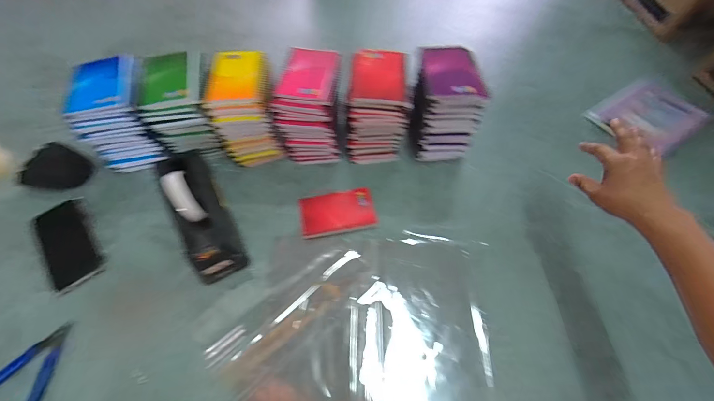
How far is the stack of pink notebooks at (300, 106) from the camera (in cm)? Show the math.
Edges: (305, 48), (304, 164)
True size across the view ≈ 22.4 cm
Size in pixels = √((305 − 304)² + (164 − 48)²) = 116 px
Focal length ≈ 300 px
Distance = focal length × true size ÷ size in pixels = 300 × 22.4 ÷ 116 = 57.9 cm
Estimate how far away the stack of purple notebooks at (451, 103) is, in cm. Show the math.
Edges: (454, 46), (449, 159)
True size across the view ≈ 21.3 cm
Size in pixels = √((454 − 449)² + (159 − 46)²) = 113 px
Distance = focal length × true size ÷ size in pixels = 300 × 21.3 ÷ 113 = 56.5 cm
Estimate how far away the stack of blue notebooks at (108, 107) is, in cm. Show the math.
Edges: (89, 61), (128, 172)
True size across the view ≈ 21.6 cm
Size in pixels = √((128 − 89)² + (172 − 61)²) = 118 px
Distance = focal length × true size ÷ size in pixels = 300 × 21.6 ÷ 118 = 54.9 cm
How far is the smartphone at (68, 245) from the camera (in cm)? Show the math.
Edges: (51, 208), (82, 283)
True size across the view ≈ 13.4 cm
Size in pixels = √((82 − 51)² + (283 − 208)²) = 81 px
Distance = focal length × true size ÷ size in pixels = 300 × 13.4 ÷ 81 = 49.6 cm
